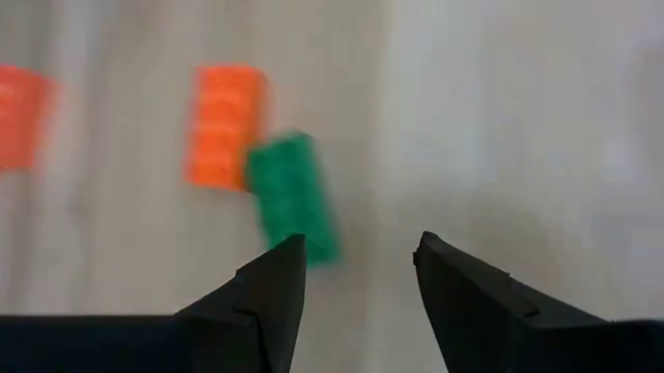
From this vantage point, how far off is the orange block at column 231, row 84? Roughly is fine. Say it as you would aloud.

seventeen centimetres

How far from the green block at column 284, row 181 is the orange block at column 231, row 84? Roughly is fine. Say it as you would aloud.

six centimetres

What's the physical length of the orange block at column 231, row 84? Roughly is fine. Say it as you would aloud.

six centimetres

